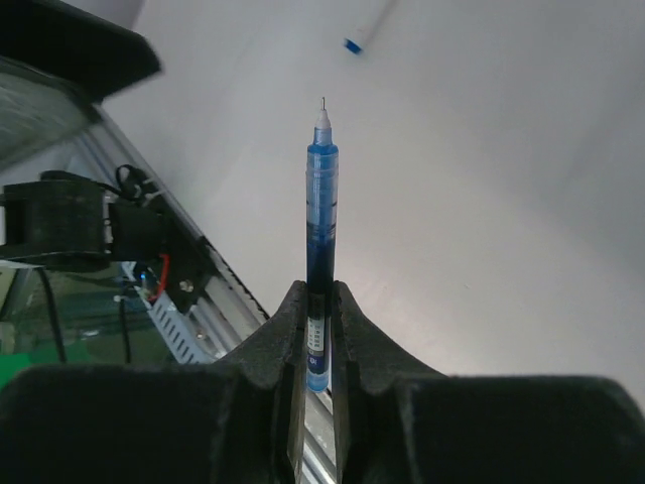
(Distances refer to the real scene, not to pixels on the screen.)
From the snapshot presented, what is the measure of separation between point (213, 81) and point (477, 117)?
293 mm

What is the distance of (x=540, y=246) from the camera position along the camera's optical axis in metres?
0.247

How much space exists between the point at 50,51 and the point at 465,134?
0.240 metres

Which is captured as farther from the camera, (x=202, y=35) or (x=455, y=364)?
(x=202, y=35)

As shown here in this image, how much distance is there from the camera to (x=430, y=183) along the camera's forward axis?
289 mm

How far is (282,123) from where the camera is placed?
372 millimetres

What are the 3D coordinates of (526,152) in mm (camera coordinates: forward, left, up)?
(254, -131, 58)

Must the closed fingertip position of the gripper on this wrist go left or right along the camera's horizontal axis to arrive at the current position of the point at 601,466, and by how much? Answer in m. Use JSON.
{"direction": "right", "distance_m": 0.023}

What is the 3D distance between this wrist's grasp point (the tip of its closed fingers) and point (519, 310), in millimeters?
165

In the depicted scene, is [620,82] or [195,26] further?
[195,26]

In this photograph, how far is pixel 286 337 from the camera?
93 millimetres

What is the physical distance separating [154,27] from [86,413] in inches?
23.12

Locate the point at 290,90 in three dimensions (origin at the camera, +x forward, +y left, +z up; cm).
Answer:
(36.8, 3.3, 14.2)

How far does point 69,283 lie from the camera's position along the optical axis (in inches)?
26.31

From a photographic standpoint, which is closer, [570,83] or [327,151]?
[327,151]

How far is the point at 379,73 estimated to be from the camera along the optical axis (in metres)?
0.318

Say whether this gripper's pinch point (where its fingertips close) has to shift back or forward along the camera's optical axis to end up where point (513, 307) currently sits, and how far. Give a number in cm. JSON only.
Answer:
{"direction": "forward", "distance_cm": 10.5}

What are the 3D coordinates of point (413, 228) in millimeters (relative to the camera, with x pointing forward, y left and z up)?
(295, -66, 10)

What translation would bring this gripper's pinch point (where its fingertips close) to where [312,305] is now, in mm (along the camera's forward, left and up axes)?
(-5, 3, -6)

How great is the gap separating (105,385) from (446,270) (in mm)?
267

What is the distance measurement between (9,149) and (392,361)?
0.124 metres

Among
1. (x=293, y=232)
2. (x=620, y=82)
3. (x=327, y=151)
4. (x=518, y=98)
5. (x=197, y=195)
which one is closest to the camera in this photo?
(x=327, y=151)

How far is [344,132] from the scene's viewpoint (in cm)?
33.4

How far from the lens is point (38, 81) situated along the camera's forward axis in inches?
4.10

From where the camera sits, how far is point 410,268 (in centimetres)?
29.5

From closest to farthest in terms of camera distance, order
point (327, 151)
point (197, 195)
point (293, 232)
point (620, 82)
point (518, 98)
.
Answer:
point (327, 151) < point (620, 82) < point (518, 98) < point (293, 232) < point (197, 195)

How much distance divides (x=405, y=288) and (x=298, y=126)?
17.7 centimetres
